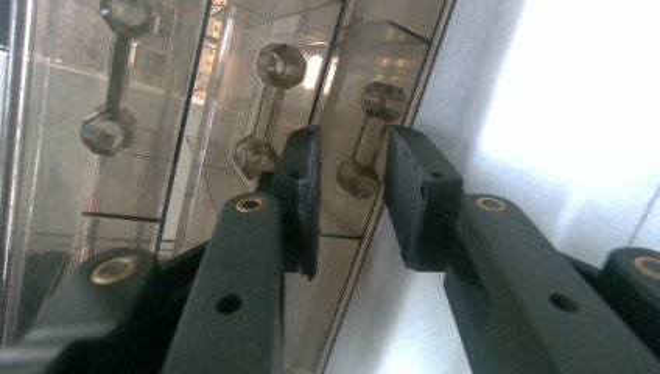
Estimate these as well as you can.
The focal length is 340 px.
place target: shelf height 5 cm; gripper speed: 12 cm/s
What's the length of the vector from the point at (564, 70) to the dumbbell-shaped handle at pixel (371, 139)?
51 millimetres
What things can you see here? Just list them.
Clear plastic containers, a dark gripper, a pale flat surface
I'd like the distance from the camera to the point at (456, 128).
100 millimetres
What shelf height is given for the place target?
The shelf height given for the place target is 5 cm.
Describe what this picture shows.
A dark two-fingered gripper is reaching toward a row of clear, smoky plastic containers next to a pale, shiny surface.
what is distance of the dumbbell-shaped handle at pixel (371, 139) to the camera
104 millimetres
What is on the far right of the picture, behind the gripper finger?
It is a smooth, pale, shiny flat surface.
